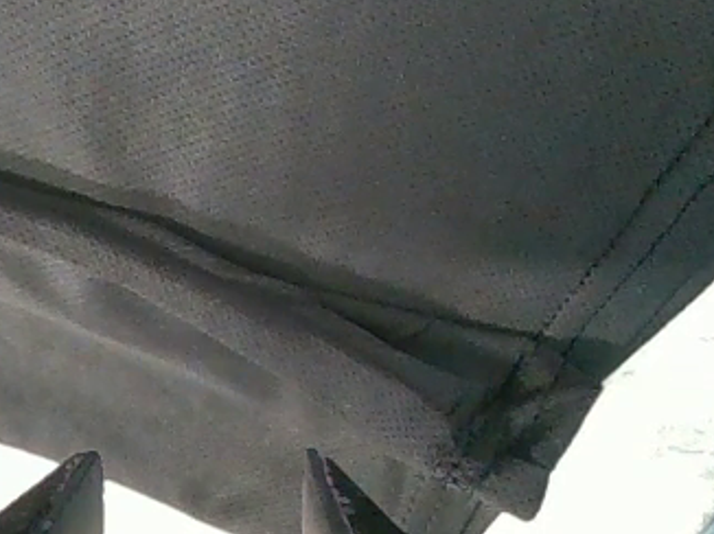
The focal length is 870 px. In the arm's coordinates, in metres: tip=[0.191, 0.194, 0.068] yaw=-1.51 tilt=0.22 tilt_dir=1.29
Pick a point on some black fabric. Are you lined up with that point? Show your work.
Black fabric: pixel (379, 136)
Where the gripper would land: (254, 295)
Gap right in the image ≈ 0.021 m
Gap up in the image ≈ 0.036 m
Image right, in the arm's axes = (cos(yaw), sin(yaw)) = (cos(-1.51), sin(-1.51)) = (0.061, -0.998)
Image up, in the arm's axes = (-sin(yaw), cos(yaw)) = (0.998, 0.061)
Move = gap right * image right + gap up * image up = 0.021 * (0.061, -0.998) + 0.036 * (0.998, 0.061) = (0.037, -0.019) m
New position = tip + move = (0.191, 0.194) + (0.037, -0.019) = (0.228, 0.175) m
Distance to move = sqrt(0.037^2 + (-0.019)^2) = 0.042 m
Lined up (within 0.02 m)? 0.042 >= 0.02, so no
